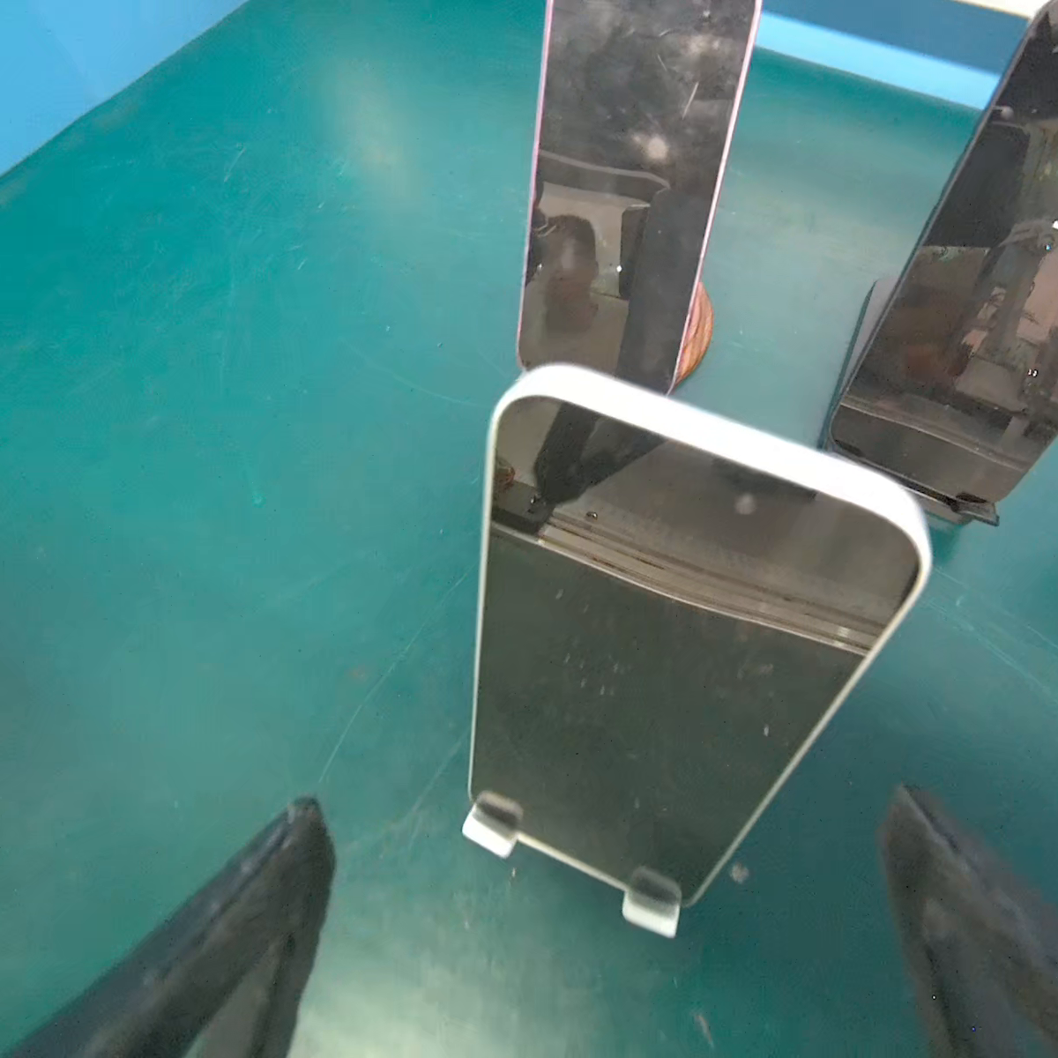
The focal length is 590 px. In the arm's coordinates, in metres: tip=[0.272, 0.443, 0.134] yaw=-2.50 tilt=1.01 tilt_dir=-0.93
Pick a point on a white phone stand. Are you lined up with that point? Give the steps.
White phone stand: pixel (651, 902)
Where the gripper would land if lowered straight down: (588, 872)
Error right in the image ≈ 0.019 m
Error up in the image ≈ -0.008 m
Image right, in the arm's axes = (cos(yaw), sin(yaw)) = (cos(-2.50), sin(-2.50)) = (-0.801, -0.598)
Image up, in the arm's axes = (-sin(yaw), cos(yaw)) = (0.598, -0.801)
Move = error right × image right + error up × image up = 0.019 × (-0.801, -0.598) + (-0.008) × (0.598, -0.801) = (-0.020, -0.005) m
Goal = tip + move = (0.272, 0.443) + (-0.020, -0.005) = (0.252, 0.438) m
Length of the move = √((-0.020)² + (-0.005)²) = 0.021 m
Lined up (within 0.02 m)? 0.021 ≥ 0.02, so no
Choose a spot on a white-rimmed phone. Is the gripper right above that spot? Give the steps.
White-rimmed phone: pixel (680, 642)
Where the gripper would land if lowered straight down: (588, 872)
Error right in the image ≈ 0.019 m
Error up in the image ≈ 0.037 m
Image right, in the arm's axes = (cos(yaw), sin(yaw)) = (cos(-2.50), sin(-2.50)) = (-0.801, -0.598)
Image up, in the arm's axes = (-sin(yaw), cos(yaw)) = (0.598, -0.801)
Move = error right × image right + error up × image up = 0.019 × (-0.801, -0.598) + 0.037 × (0.598, -0.801) = (0.007, -0.041) m
Goal = tip + move = (0.272, 0.443) + (0.007, -0.041) = (0.279, 0.402) m
Length of the move = √(0.007² + (-0.041)²) = 0.042 m
Lined up (within 0.02 m)? 0.042 ≥ 0.02, so no
